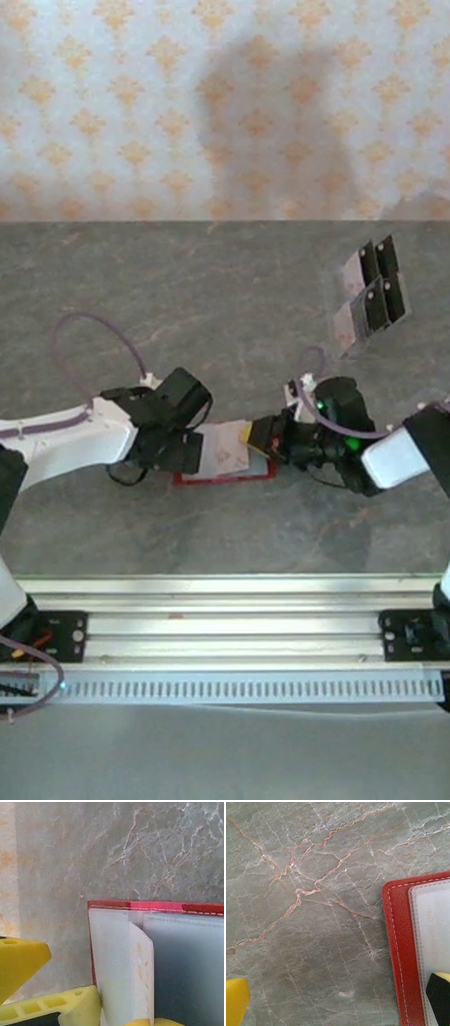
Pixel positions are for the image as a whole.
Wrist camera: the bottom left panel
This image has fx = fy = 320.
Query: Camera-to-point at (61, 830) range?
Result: ~28.2 centimeters
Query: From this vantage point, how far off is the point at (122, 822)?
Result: ~16.0 centimeters
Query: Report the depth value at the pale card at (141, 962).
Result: ~11.2 centimeters
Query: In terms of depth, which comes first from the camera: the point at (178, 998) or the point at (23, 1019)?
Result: the point at (178, 998)
